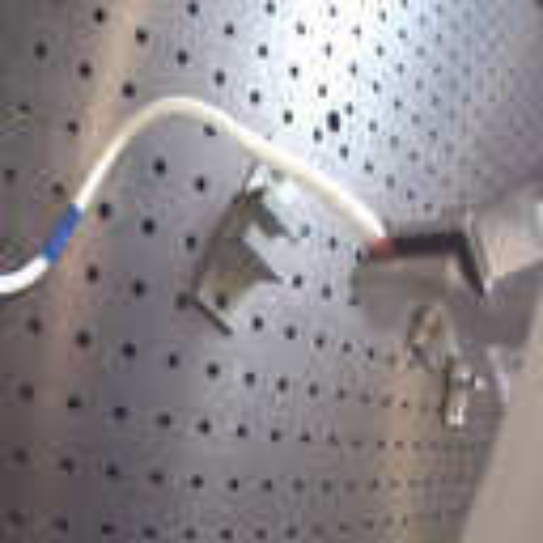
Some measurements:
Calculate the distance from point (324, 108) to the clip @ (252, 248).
10.8 cm

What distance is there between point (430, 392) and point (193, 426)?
21.6 cm

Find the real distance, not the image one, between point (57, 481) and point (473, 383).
35.5 cm

